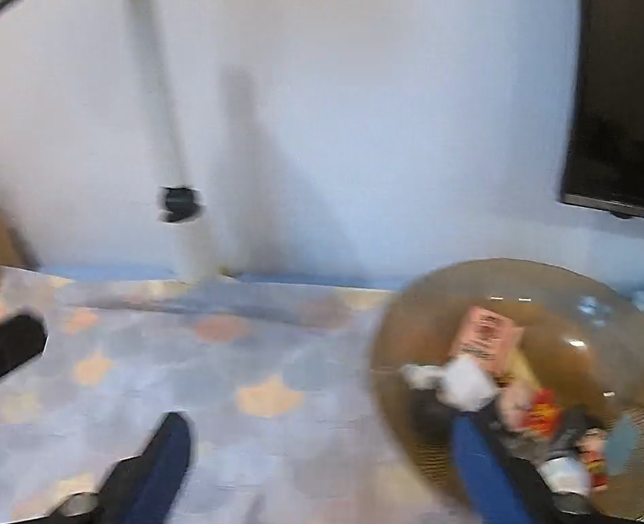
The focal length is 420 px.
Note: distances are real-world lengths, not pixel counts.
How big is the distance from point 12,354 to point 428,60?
382mm

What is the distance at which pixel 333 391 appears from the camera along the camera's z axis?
35.0cm

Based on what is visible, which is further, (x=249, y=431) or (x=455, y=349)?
(x=455, y=349)

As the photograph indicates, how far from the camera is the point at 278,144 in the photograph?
16.51 inches

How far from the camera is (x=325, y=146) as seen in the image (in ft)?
1.357

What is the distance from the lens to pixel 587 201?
11.29 inches

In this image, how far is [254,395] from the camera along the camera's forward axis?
350 mm

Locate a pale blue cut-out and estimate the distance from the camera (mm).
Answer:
[623,441], 262 mm

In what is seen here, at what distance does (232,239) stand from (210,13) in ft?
0.853

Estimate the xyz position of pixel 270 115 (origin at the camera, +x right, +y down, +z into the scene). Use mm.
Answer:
(-51, -149, 405)

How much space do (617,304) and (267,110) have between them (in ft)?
1.285

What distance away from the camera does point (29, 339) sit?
12.8 centimetres

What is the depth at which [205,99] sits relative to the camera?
403 millimetres

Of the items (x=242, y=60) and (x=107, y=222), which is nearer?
(x=242, y=60)

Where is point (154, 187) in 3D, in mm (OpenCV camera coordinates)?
(-199, -92, 468)

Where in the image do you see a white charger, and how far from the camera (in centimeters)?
(466,381), 26.8 centimeters

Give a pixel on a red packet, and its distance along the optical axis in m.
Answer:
(541, 411), 0.260 m

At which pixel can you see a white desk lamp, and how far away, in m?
[173,152], 0.359 m

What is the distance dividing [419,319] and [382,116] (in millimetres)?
196

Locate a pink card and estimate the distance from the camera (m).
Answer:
[487, 332], 0.350 m

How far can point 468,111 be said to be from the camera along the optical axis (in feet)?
1.208
